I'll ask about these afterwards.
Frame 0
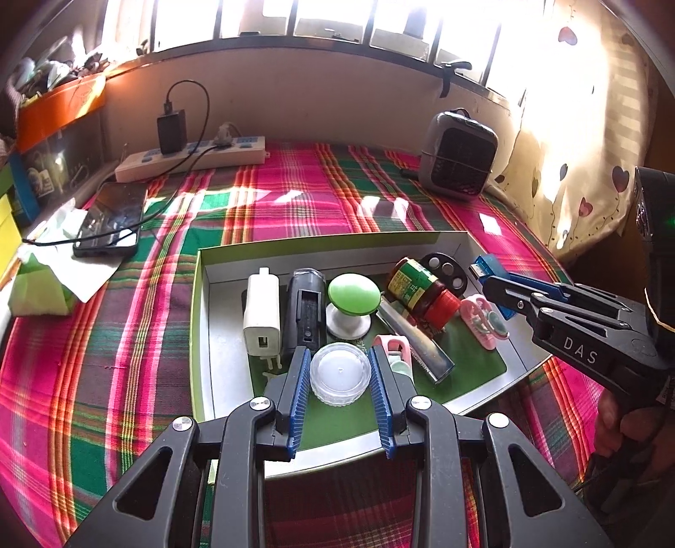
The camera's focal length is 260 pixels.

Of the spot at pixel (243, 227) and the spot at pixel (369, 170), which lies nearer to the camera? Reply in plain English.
Closer: the spot at pixel (243, 227)
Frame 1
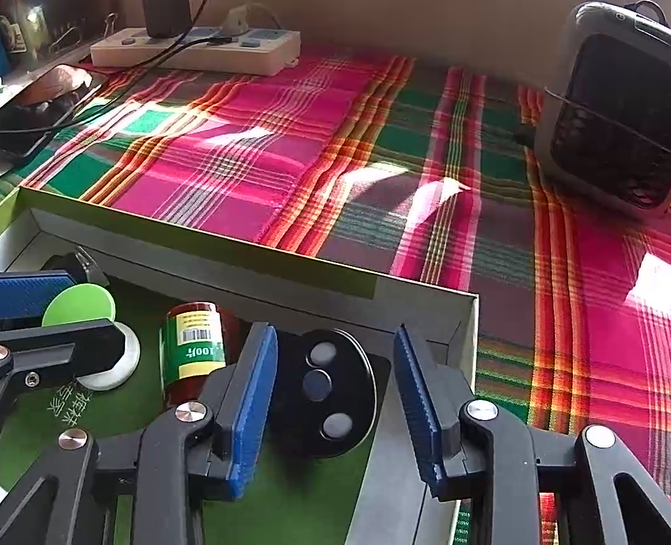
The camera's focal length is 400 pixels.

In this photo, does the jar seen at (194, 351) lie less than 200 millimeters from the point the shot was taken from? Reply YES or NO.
YES
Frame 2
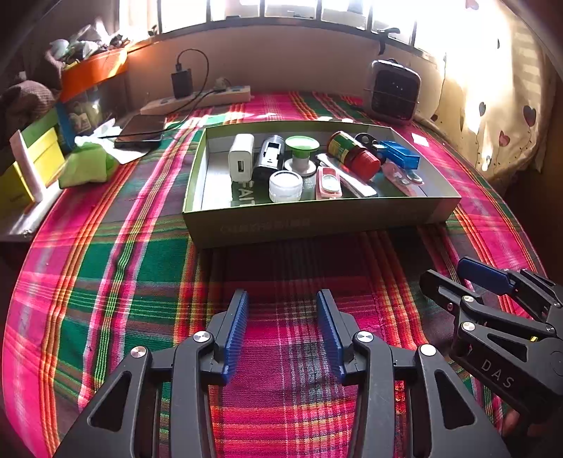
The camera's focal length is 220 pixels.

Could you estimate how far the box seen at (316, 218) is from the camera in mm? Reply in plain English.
The camera is 143 millimeters from the box seen at (316, 218).
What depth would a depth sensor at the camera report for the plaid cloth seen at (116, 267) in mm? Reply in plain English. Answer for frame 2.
It's 136 millimeters away.
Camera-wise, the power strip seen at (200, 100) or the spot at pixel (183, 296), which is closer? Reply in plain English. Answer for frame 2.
Going with the spot at pixel (183, 296).
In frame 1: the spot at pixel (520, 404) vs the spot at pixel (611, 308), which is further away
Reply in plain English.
The spot at pixel (611, 308) lies farther out.
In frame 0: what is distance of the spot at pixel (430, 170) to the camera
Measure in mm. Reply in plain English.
I'd estimate 347 millimeters.
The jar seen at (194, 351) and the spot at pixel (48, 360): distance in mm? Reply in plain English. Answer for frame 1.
Just about 48 millimeters.
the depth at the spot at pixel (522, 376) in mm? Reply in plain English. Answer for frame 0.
I'd estimate 133 millimeters.
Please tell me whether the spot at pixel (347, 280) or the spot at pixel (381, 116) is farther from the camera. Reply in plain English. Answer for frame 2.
It would be the spot at pixel (381, 116).
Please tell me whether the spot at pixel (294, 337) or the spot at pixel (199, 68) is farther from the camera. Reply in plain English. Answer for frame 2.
Looks like the spot at pixel (199, 68).
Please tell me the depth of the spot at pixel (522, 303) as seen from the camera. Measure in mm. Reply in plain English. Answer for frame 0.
It's about 132 millimeters away.
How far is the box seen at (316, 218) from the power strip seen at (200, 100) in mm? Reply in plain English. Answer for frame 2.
I'd say 379 millimeters.
